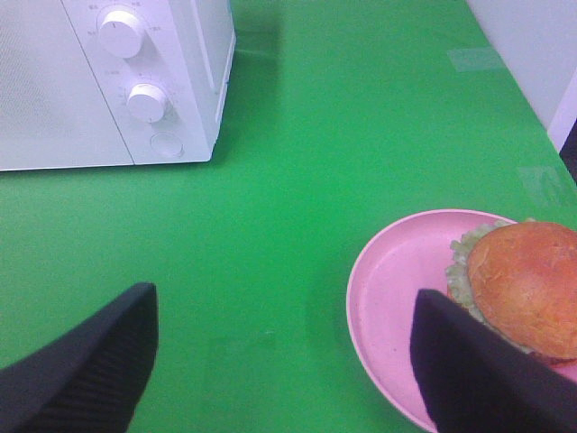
Q: What is the remaining forward travel for the fingers to reach the burger?
Options: 152 mm | 82 mm | 280 mm | 518 mm
A: 152 mm
Q: What's the horizontal offset of the burger from the tool tip in this view?
Options: right by 159 mm | left by 159 mm
A: right by 159 mm
Q: What is the lateral distance, with direction, from the gripper tips to the pink plate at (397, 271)?
Options: right by 105 mm | left by 105 mm
A: right by 105 mm
Q: Still short of the pink plate after the jaws advance 110 mm straight ahead?
Options: No | Yes
A: Yes
